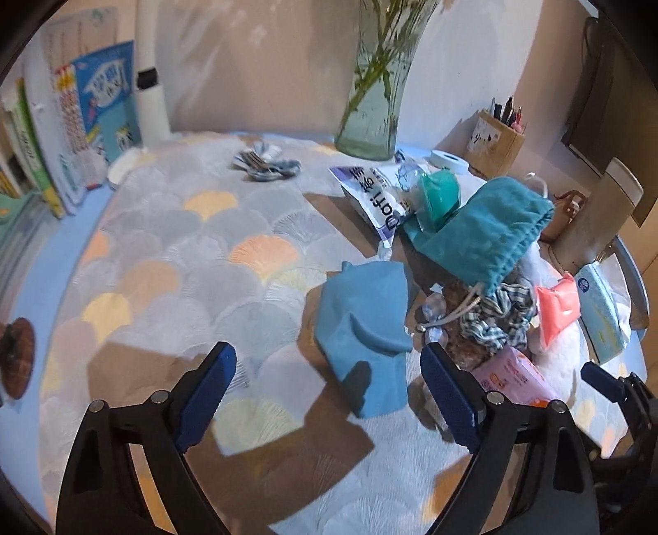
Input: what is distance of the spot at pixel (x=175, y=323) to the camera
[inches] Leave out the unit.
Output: 6.0
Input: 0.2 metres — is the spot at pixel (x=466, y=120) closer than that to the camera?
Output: No.
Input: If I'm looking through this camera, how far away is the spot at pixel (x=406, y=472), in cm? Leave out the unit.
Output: 11.5
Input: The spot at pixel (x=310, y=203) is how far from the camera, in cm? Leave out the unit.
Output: 24.5
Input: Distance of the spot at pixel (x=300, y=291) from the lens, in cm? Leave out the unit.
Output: 18.4
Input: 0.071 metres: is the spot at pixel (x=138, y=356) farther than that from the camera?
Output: Yes.
